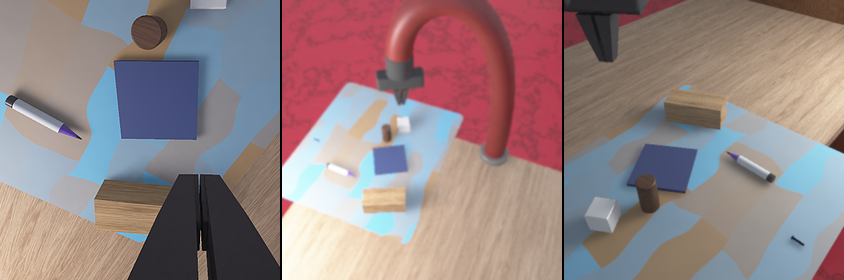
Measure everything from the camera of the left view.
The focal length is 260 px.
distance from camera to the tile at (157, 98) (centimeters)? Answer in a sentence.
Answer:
Relative to the camera, the tile at (157, 98) sits at a depth of 32.6 cm.
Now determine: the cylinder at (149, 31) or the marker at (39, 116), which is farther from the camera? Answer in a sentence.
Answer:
Comparing the marker at (39, 116) and the cylinder at (149, 31), the more distant object is the marker.
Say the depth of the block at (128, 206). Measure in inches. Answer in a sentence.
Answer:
In this image, the depth of the block at (128, 206) is roughly 13.9 in.
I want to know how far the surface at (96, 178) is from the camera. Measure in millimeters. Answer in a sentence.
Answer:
The distance from the camera to the surface at (96, 178) is 400 mm.
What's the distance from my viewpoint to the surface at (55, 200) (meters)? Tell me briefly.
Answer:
The surface at (55, 200) sits 0.432 m from the camera.
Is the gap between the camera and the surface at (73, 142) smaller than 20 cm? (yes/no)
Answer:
No
